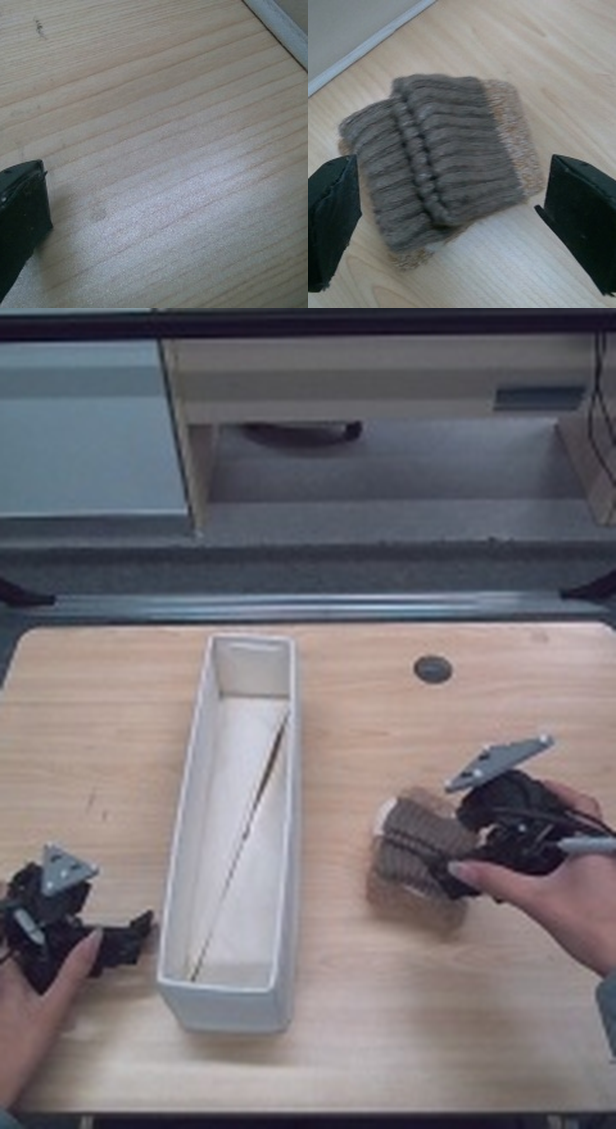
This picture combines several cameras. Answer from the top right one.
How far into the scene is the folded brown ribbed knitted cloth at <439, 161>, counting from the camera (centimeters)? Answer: 14.0 centimeters
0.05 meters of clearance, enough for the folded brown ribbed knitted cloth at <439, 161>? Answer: No
